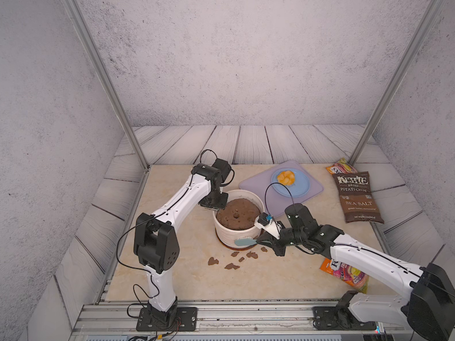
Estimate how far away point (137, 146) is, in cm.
114.6
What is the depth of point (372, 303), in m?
0.571
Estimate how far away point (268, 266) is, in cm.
86.9
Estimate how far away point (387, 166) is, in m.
0.968
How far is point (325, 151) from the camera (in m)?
1.206
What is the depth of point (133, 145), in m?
1.124
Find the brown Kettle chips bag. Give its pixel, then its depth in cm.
(353, 188), 107.3 cm
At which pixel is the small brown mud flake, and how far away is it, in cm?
(230, 265), 87.0 cm
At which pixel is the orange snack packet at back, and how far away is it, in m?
(341, 166), 1.180 m
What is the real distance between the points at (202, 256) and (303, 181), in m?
0.626
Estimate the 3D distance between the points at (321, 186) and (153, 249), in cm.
89.4
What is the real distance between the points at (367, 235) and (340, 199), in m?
0.197
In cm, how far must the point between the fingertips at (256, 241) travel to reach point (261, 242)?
2.2
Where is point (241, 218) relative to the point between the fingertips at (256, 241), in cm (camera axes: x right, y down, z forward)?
-5.2, -6.0, 11.1
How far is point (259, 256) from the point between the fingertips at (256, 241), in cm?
16.1
